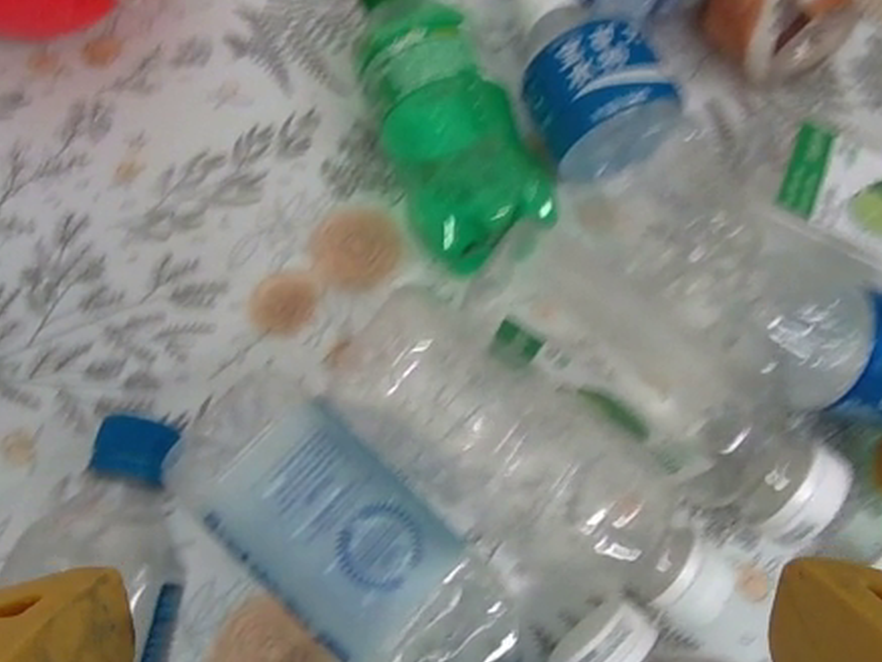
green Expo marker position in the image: Not in the image
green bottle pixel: <445, 148>
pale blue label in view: Yes
